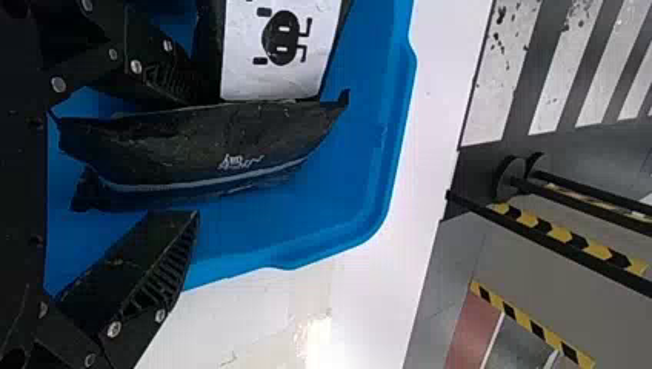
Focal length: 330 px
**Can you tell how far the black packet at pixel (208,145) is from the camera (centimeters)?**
I'd estimate 16.2 centimeters.

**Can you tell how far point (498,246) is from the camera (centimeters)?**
I'd estimate 224.7 centimeters.

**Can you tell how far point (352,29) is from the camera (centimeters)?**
I'd estimate 19.5 centimeters.

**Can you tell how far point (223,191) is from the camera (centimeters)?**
I'd estimate 20.2 centimeters.

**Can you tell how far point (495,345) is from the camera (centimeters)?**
I'd estimate 344.8 centimeters.

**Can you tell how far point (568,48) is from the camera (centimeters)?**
I'd estimate 201.4 centimeters.

